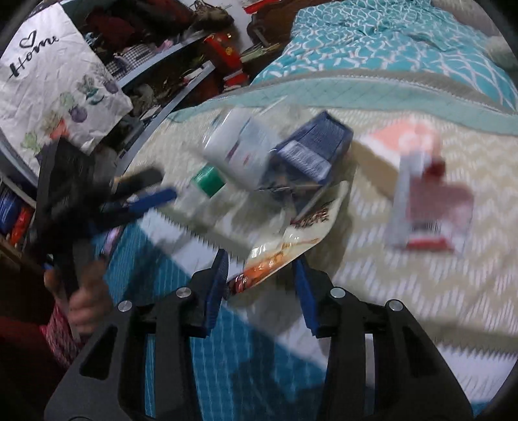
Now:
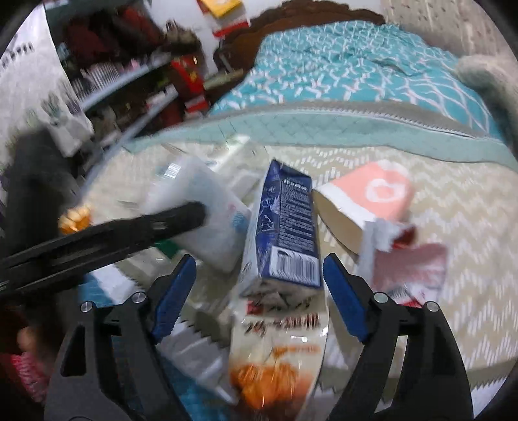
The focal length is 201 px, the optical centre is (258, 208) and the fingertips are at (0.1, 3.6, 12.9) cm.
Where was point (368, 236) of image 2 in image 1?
[404, 170]
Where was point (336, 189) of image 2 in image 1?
[373, 139]
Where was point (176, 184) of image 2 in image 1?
[229, 131]
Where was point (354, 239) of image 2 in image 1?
[390, 184]
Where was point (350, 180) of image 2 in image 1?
[386, 132]
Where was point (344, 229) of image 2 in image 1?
[381, 174]
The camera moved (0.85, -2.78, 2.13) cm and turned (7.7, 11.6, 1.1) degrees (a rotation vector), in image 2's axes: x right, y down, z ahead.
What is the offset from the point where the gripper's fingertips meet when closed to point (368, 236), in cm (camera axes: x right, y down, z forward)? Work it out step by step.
Match in image 1: (404, 170)
Lens distortion: too large to triangulate
Depth: about 11.6 cm
Right of the camera: about 7.2 cm
Down from the camera: about 1.8 cm
From the fingertips = (right, down, depth) - fingertips = (7.2, 1.8, 11.6) - (0.1, 3.6, 12.9) = (7.1, -1.8, -1.3) cm
Between the fingers? no
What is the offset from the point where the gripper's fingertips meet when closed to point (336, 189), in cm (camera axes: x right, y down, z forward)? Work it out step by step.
Match in image 1: (373, 139)
Lens distortion: too large to triangulate
Depth: about 16.2 cm
Right of the camera: about 6.7 cm
Down from the camera: about -1.6 cm
From the fingertips = (right, down, depth) - fingertips = (6.7, -1.6, 16.2) - (0.1, 3.6, 12.9) = (6.6, -5.2, 3.3) cm
Between the fingers? no
